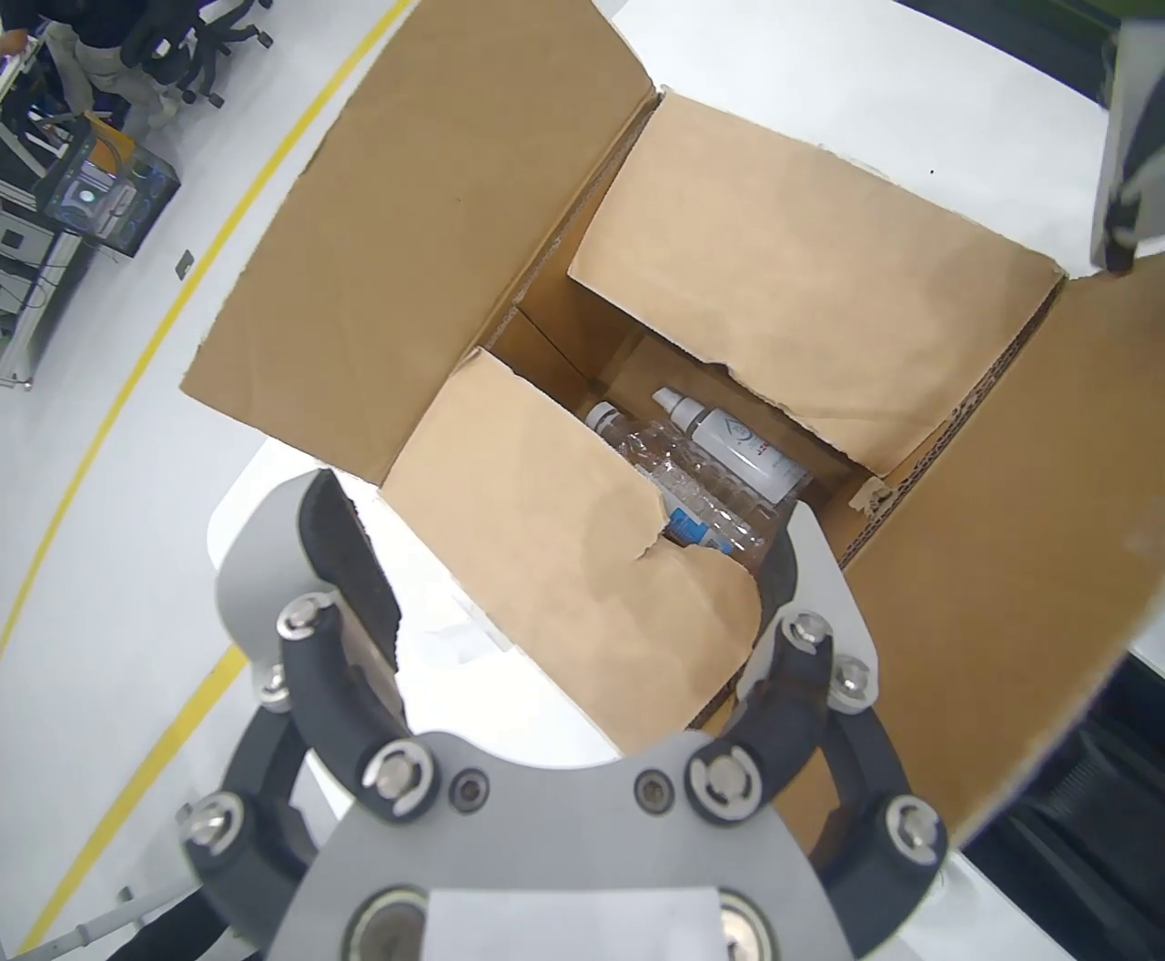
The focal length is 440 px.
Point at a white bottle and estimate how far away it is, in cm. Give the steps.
Pixel: (766, 465)
Edges: (660, 389), (795, 490)
Size in pixels = sqrt((795 - 660)^2 + (490 - 389)^2) = 169 px
Physical size: about 13.6 cm
Distance from the camera = focal length * physical size / size in pixels = 440 * 13.6 / 169 = 35.4 cm
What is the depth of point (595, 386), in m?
0.41
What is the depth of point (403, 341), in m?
0.27
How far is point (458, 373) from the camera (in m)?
0.28
